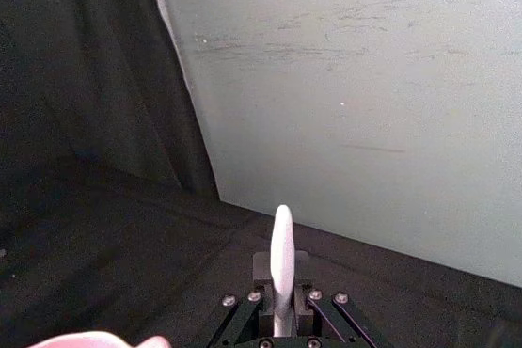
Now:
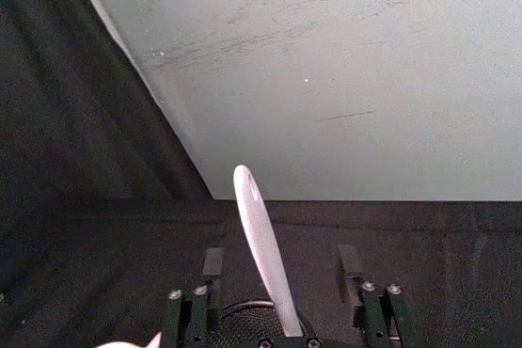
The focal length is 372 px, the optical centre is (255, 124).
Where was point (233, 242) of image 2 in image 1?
[237, 252]
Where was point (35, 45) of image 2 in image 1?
[84, 3]
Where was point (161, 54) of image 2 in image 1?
[204, 41]
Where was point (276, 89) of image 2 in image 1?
[309, 105]
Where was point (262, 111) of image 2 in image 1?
[289, 122]
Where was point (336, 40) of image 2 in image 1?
[383, 73]
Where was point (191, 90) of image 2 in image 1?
[223, 84]
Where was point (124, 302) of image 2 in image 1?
[116, 283]
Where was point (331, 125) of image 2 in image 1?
[355, 154]
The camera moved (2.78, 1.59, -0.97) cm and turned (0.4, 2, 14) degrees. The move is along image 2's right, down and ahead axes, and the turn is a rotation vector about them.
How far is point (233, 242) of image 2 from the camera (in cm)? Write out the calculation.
Match in image 1: (237, 252)
Lens distortion: small
Without the rotation = (237, 252) rotated by (-0.4, -2, -14) degrees = (256, 257)
Shift in x = 256 - 233 = 23 px
Pixels from centre = 256 - 255 = 1 px
Depth = (focal length * move right - pixels from centre * move ahead) / shift = (372 * 2.78 - 1 * (-0.97)) / 23 = (1034.16 - (-0.97)) / 23 = 1035.13 / 23 = 45.0 cm
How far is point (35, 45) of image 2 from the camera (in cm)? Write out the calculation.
Match in image 1: (84, 3)
Lens distortion: small
Without the rotation = (84, 3) rotated by (-0.4, -2, -14) degrees = (44, 51)
Shift in x = 44 - 35 = 9 px, too small to triangulate
Estimated depth: about 80.5 cm
